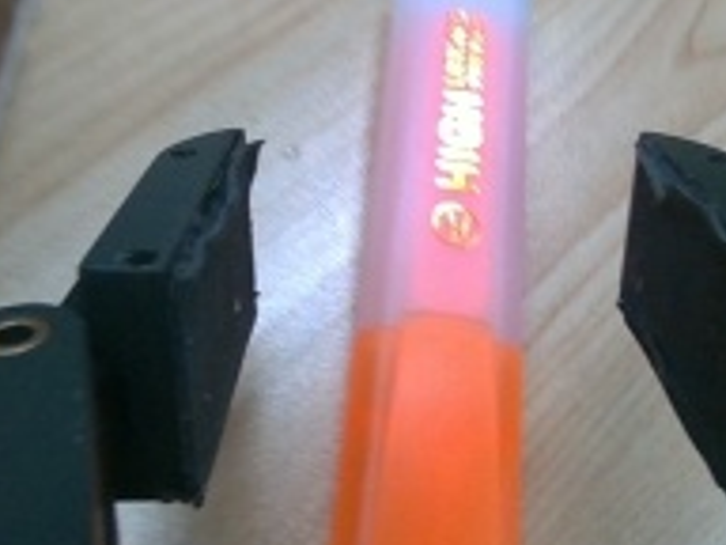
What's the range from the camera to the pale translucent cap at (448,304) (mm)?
118

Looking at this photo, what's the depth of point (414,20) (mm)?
141

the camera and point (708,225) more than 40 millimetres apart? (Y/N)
Y.

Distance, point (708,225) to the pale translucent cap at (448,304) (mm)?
42

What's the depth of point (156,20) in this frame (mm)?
151

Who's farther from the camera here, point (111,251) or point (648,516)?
point (648,516)

